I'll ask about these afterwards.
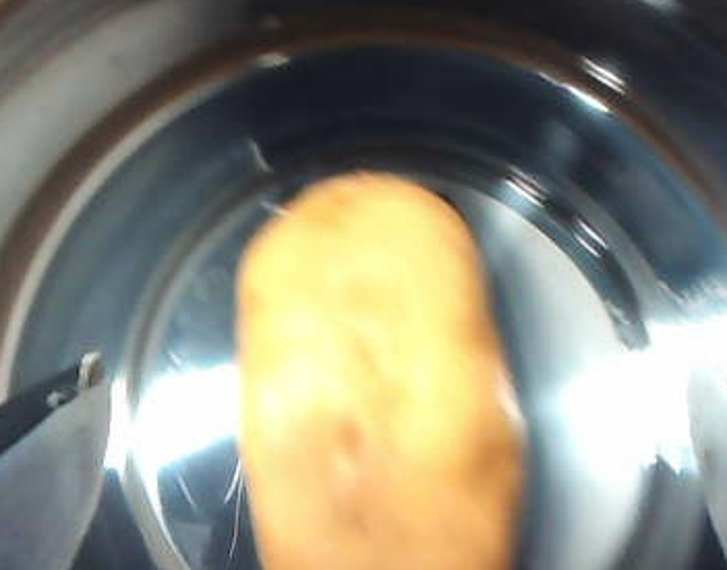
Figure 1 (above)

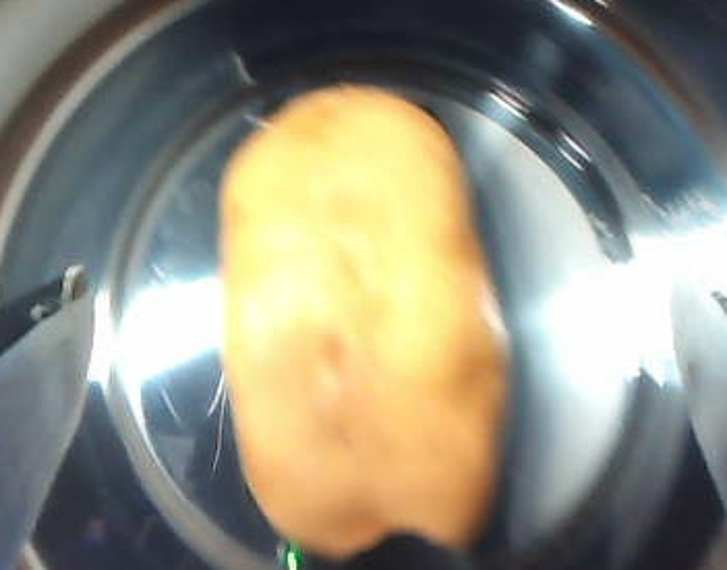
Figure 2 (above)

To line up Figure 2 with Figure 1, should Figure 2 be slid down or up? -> down
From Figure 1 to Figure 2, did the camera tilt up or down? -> down
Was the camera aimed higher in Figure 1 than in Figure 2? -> yes
